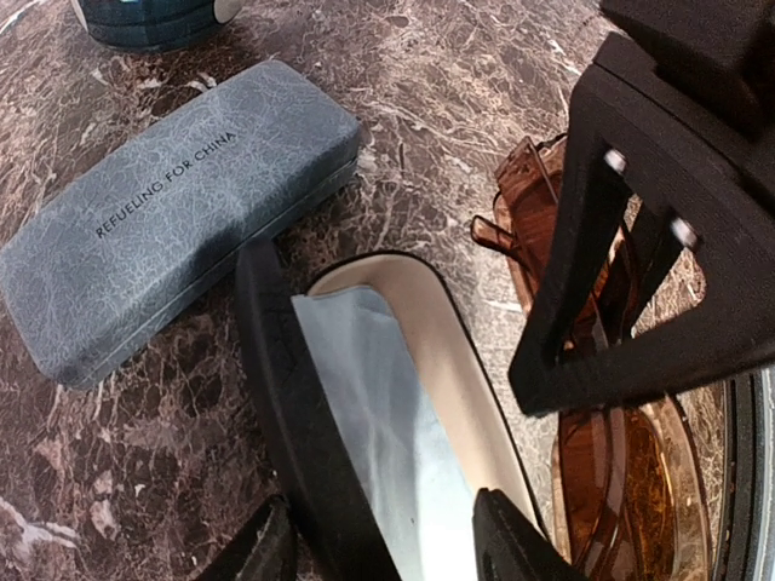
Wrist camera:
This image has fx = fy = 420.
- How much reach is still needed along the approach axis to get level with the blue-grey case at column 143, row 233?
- 66 millimeters
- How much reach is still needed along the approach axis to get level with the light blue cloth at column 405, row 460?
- 42 millimeters
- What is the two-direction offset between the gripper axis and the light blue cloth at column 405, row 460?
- 7 millimeters right, then 26 millimeters down
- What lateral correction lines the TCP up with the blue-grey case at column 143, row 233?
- 86 millimeters left
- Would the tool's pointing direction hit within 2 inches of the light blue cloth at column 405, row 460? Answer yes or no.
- yes
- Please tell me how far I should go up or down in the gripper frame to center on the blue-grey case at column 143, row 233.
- 53 millimeters up
